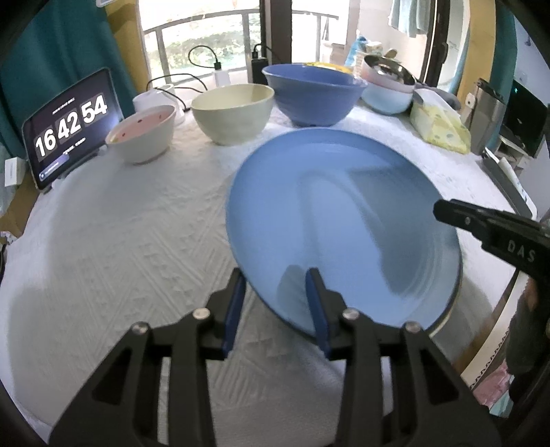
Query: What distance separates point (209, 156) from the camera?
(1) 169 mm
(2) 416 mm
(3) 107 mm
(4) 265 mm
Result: (4)
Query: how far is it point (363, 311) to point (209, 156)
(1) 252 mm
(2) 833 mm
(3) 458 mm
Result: (1)
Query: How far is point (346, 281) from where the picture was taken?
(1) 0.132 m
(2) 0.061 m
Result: (1)
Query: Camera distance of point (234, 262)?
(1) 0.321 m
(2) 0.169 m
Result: (2)
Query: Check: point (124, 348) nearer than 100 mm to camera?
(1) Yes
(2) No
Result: (1)
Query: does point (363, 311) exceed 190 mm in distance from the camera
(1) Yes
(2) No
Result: (2)
